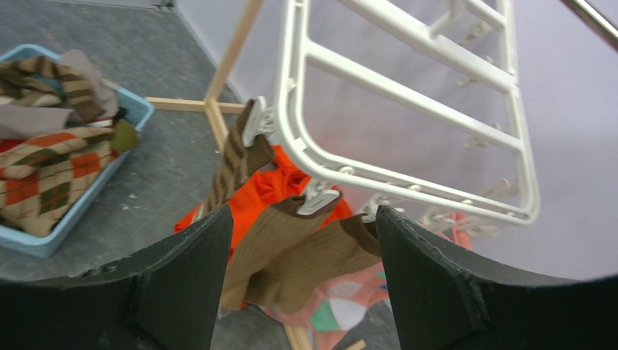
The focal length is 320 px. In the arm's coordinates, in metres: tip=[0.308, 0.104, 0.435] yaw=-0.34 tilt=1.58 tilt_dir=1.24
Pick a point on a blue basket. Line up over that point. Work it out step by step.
Blue basket: at (18, 240)
Going straight down, the gripper lands: below the image
Offset right in the image ≈ -0.175 m
Offset up in the image ≈ 0.092 m
Image right, in the arm's axes = (cos(yaw), sin(yaw)) = (cos(-0.34), sin(-0.34)) = (0.943, -0.333)
Image up, in the arm's axes = (-sin(yaw), cos(yaw)) = (0.333, 0.943)
Move = offset right × image right + offset up × image up = -0.175 × (0.943, -0.333) + 0.092 × (0.333, 0.943) = (-0.134, 0.145) m
New position = tip + move = (0.308, 0.104) + (-0.134, 0.145) = (0.174, 0.249) m
Distance to move = √((-0.134)² + 0.145²) = 0.197 m
Lined up already (within 0.02 m)? 0.197 ≥ 0.02, so no
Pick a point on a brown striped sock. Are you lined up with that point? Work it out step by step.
Brown striped sock: at (260, 157)
Going straight down, the gripper lands: below the image
Offset right in the image ≈ 0.001 m
Offset up in the image ≈ 0.093 m
Image right, in the arm's axes = (cos(yaw), sin(yaw)) = (cos(-0.34), sin(-0.34)) = (0.943, -0.333)
Image up, in the arm's axes = (-sin(yaw), cos(yaw)) = (0.333, 0.943)
Move = offset right × image right + offset up × image up = 0.001 × (0.943, -0.333) + 0.093 × (0.333, 0.943) = (0.032, 0.087) m
New position = tip + move = (0.308, 0.104) + (0.032, 0.087) = (0.340, 0.191) m
Distance to move = √(0.032² + 0.087²) = 0.093 m
Lined up (within 0.02 m)? 0.093 ≥ 0.02, so no
